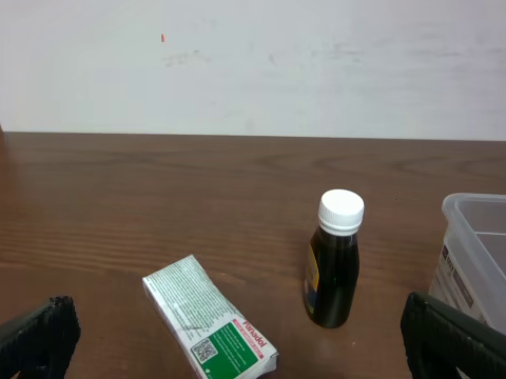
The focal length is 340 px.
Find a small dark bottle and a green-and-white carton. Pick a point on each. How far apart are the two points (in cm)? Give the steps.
Small dark bottle: at (332, 262), depth ≈ 24.3 cm
Green-and-white carton: at (230, 352), depth ≈ 22.9 cm
Difference across the image ≈ 9.2 cm
Depth difference = 24.3 - 22.9 = 1.4 cm
Distance = √(difference across the image² + depth difference²) = √(9.2² + 1.4²) = 9.3 cm
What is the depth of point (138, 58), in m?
0.560
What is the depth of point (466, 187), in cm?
44.4
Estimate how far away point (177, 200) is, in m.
0.443
